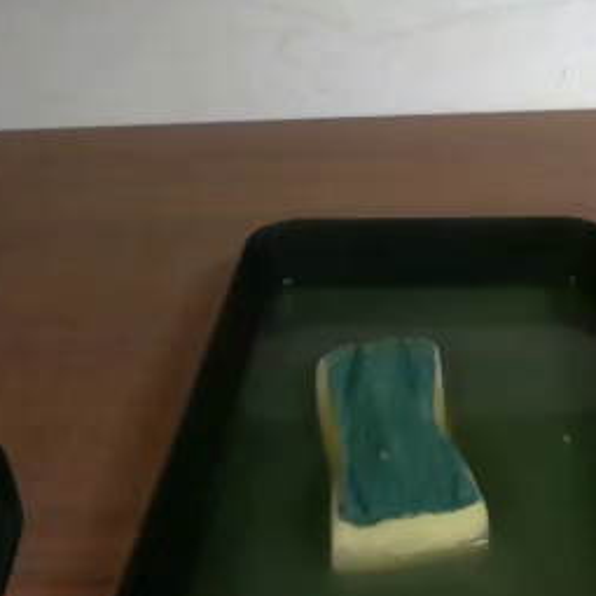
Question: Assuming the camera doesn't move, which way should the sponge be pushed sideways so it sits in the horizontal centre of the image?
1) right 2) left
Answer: 2

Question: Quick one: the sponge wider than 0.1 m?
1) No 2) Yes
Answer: 1

